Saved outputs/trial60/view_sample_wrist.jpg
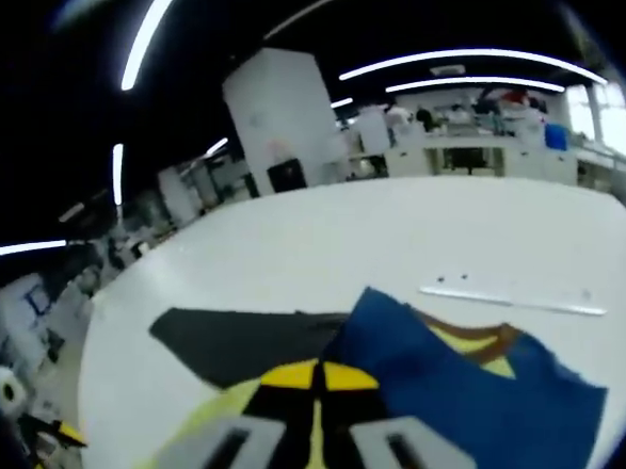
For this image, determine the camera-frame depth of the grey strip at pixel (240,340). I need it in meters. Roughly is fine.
0.3 metres.
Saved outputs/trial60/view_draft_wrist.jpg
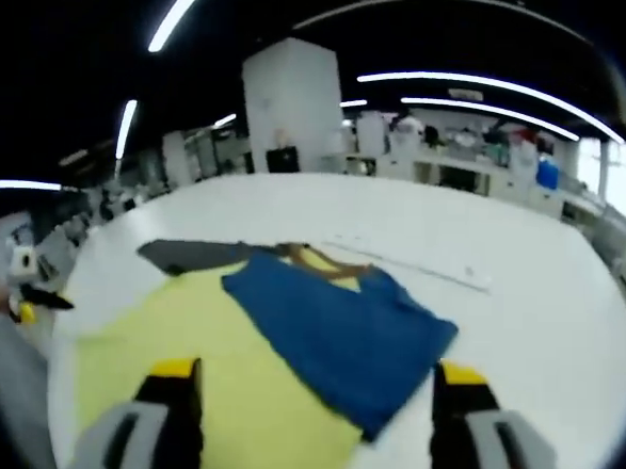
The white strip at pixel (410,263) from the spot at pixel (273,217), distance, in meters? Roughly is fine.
0.4 metres.
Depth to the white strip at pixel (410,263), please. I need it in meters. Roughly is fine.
0.3 metres.
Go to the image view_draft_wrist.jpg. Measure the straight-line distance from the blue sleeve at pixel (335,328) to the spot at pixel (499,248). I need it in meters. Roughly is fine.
0.4 metres.
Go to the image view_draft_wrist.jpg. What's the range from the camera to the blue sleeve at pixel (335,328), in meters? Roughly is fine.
0.2 metres.
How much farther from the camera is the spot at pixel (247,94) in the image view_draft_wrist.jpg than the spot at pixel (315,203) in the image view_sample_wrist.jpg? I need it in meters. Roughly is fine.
1.9 metres.
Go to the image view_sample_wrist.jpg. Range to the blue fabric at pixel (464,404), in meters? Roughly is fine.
0.1 metres.
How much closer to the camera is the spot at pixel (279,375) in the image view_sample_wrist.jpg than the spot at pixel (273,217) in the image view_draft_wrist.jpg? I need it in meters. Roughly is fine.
0.5 metres.
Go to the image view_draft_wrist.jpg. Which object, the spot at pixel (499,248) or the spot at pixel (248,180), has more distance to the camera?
The spot at pixel (248,180).
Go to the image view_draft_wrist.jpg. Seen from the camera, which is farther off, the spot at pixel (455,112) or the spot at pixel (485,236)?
The spot at pixel (455,112).
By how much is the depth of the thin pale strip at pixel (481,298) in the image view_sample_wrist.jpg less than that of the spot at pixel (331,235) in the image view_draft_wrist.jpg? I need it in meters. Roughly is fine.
0.2 metres.
